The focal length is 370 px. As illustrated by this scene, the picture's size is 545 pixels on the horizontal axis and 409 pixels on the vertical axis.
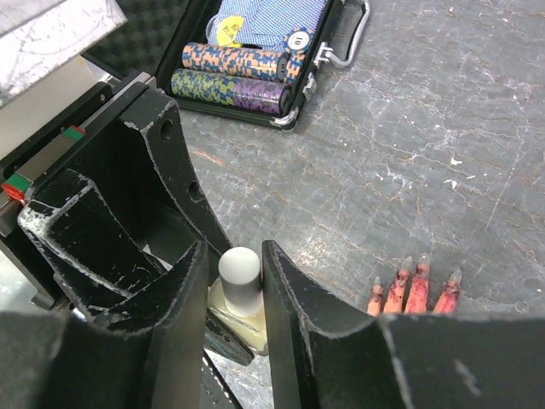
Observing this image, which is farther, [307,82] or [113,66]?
[113,66]

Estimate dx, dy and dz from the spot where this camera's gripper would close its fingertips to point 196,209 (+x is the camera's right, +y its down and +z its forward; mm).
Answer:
(-17, -15, 6)

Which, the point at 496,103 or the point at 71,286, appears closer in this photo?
the point at 71,286

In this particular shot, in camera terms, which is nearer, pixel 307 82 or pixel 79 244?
pixel 79 244

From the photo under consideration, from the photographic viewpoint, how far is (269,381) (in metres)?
0.399

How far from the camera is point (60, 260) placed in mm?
114

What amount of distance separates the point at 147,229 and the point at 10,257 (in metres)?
0.061

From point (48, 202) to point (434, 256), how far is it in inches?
14.70

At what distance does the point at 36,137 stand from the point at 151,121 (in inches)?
1.43

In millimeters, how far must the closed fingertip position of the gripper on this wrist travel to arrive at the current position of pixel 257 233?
305

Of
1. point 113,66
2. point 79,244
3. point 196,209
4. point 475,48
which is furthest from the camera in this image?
point 113,66

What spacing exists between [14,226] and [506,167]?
1.413ft

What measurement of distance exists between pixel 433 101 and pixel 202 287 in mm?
407

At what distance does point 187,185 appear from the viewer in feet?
0.492

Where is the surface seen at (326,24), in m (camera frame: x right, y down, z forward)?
(0.067, -0.227, 0.471)

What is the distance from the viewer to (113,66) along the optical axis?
488 mm

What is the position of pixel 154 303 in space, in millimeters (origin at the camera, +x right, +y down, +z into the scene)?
(-27, 22, 81)

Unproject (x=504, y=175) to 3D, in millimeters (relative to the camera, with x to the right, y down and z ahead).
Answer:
(234, -30, 393)

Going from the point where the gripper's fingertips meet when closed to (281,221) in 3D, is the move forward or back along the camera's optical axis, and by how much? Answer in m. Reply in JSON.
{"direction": "forward", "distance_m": 0.299}

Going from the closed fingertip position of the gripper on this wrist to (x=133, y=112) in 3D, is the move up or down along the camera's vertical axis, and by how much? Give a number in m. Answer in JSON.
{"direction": "up", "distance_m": 0.049}

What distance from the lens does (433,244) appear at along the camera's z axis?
0.393 meters

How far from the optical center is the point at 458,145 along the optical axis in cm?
41.5

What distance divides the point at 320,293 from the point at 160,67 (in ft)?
1.694

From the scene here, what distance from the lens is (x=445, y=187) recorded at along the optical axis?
406mm

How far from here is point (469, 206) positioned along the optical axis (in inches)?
15.51

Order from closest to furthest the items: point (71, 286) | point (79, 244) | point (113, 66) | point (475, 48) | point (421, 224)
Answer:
point (79, 244)
point (71, 286)
point (421, 224)
point (475, 48)
point (113, 66)

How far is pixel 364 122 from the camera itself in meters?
0.454
